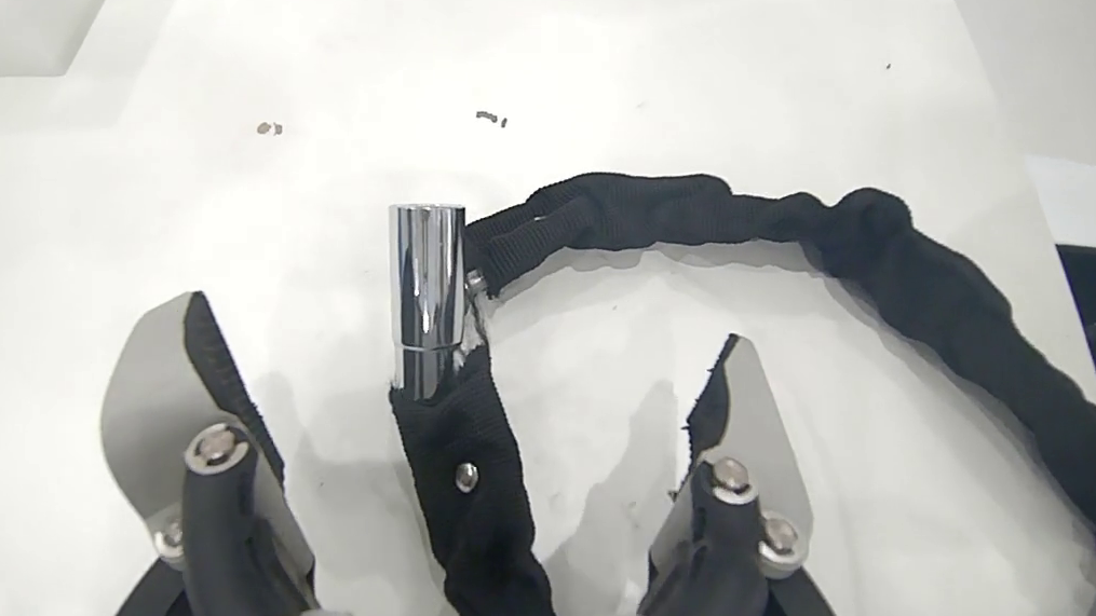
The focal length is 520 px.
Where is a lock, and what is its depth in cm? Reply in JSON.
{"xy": [427, 304], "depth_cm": 12.2}
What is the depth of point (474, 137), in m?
0.184
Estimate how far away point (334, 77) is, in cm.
19.5
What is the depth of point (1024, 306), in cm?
16.0
